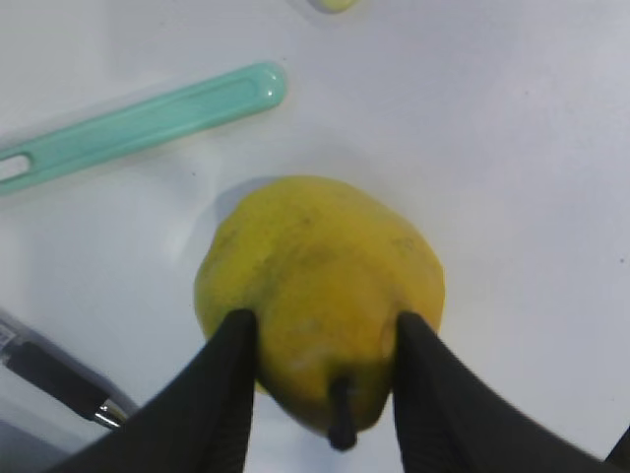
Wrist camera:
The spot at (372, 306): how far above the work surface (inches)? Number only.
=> 2.8
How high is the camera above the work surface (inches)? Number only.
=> 6.8
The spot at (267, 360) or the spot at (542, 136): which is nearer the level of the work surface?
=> spot at (542, 136)
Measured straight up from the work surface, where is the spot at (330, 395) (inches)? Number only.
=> 3.3
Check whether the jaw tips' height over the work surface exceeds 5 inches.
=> Nope
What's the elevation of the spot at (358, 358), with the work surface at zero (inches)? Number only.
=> 3.1
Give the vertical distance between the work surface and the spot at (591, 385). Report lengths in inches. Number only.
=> 0.0
